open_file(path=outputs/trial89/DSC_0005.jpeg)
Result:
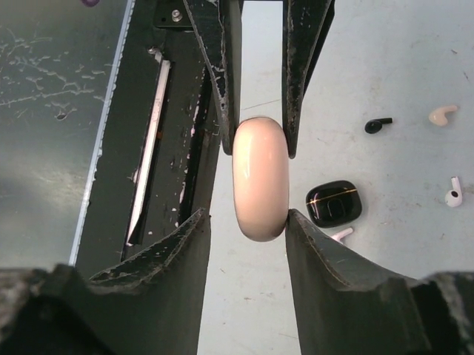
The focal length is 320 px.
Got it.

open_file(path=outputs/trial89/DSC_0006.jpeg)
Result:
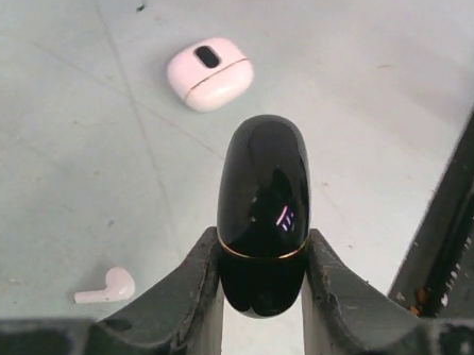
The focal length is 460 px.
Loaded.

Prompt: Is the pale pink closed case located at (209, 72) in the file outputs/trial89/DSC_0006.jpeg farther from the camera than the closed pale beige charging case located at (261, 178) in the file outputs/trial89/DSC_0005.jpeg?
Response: yes

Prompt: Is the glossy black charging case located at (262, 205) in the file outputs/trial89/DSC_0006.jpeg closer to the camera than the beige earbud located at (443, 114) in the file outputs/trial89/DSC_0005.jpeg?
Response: yes

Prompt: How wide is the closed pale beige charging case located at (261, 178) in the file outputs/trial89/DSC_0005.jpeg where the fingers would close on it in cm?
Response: 2.2 cm

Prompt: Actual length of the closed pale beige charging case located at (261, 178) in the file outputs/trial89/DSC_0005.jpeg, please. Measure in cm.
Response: 5.0 cm

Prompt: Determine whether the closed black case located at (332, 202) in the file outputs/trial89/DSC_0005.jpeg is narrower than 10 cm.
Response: yes

